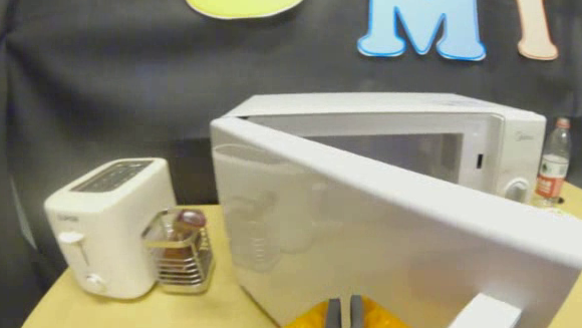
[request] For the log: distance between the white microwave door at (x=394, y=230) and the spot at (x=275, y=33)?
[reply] approximately 63.5 cm
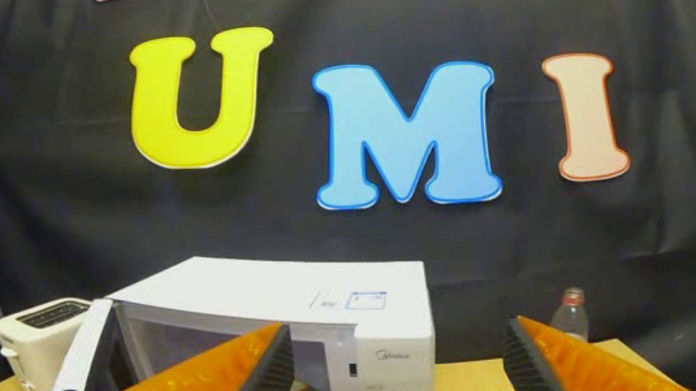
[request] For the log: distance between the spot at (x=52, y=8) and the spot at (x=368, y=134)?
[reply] approximately 93.3 cm
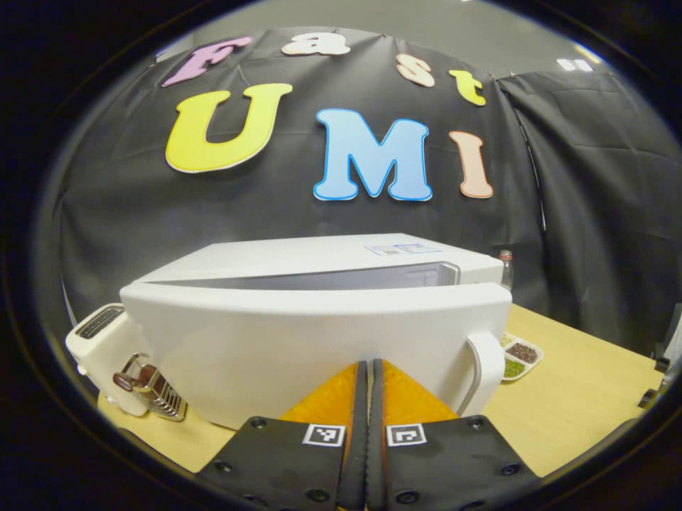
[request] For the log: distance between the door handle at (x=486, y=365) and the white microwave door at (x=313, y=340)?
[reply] approximately 11.2 cm
